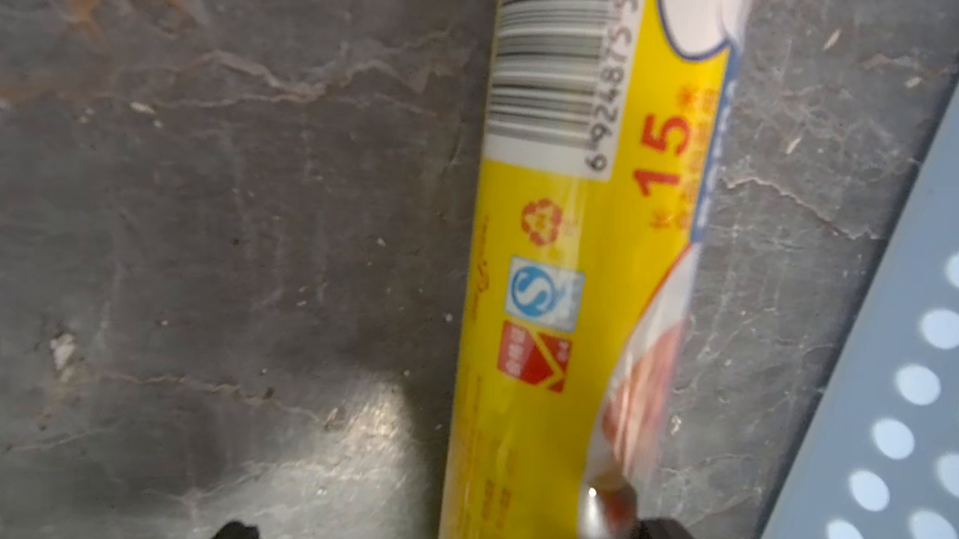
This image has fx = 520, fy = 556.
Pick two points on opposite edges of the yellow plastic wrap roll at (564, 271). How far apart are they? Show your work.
Real span ~ 3.6 cm
Opposite edges: (471, 260), (691, 288)
Span in pixels = sqrt((691 - 471)**2 + (288 - 260)**2) = 222 px
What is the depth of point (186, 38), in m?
0.088
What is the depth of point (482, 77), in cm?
10.5
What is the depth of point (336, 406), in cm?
11.3
